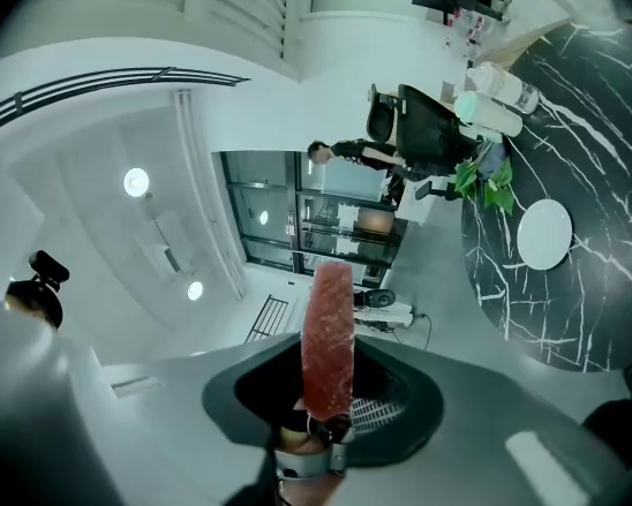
estimated 3D distance, the spot at pixel [479, 261] to the spot at pixel [257, 164] - 4.36 m.
the spot at pixel [215, 242] camera depth - 4.61 m.
far object the spot at pixel [178, 270] vs the spot at pixel [420, 250] - The spot at pixel [178, 270].
the spot at pixel [405, 296] distance from lens - 2.98 m.
the spot at pixel [345, 195] observed depth - 3.64 m.
